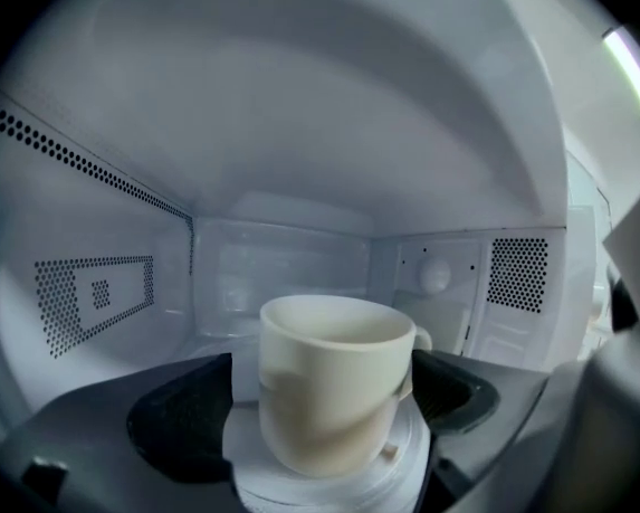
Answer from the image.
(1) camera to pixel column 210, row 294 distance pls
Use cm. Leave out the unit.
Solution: 22.8
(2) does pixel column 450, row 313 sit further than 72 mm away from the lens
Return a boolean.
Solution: true
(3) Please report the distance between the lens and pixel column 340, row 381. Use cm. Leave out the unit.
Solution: 5.7
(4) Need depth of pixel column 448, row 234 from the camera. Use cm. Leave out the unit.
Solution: 15.7
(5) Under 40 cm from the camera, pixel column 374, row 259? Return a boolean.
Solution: true
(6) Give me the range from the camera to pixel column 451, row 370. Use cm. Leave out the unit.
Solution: 6.1
